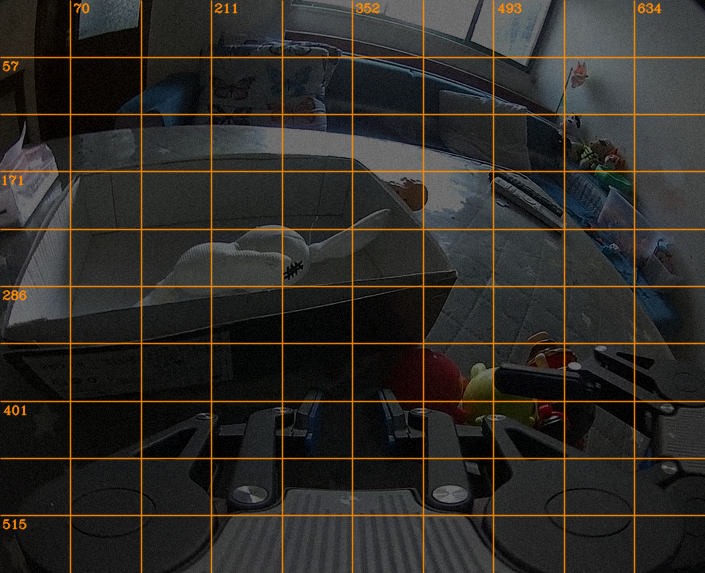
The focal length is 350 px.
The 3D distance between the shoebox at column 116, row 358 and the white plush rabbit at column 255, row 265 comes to 4 inches.
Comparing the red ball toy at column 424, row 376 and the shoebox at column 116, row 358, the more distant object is the red ball toy.
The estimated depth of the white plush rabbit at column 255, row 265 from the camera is 8 inches.
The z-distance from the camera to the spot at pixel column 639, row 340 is 14 inches.
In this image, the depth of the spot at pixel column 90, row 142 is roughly 17 inches.
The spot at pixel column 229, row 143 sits 19 inches from the camera.
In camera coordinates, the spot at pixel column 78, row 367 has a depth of 5 inches.
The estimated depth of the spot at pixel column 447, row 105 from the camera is 68 inches.
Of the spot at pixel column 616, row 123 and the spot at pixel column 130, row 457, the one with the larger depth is the spot at pixel column 616, row 123.
